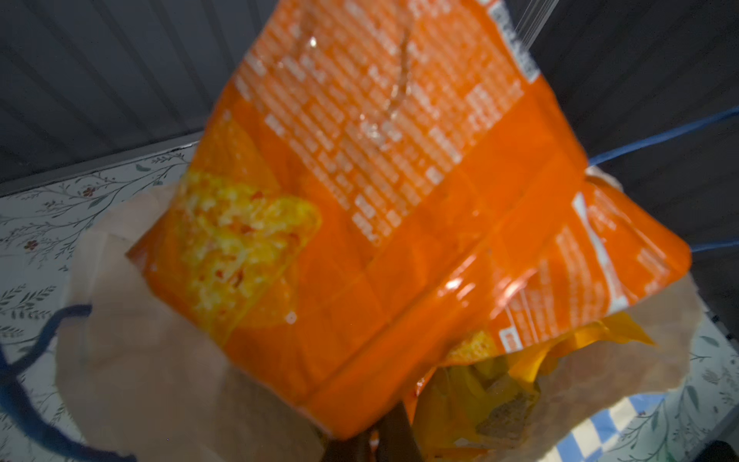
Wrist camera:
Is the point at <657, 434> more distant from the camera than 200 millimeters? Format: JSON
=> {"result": true}
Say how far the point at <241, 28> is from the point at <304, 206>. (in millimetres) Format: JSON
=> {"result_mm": 451}
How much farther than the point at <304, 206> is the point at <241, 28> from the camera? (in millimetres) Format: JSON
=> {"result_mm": 314}
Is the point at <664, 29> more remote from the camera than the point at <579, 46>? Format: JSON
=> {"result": false}
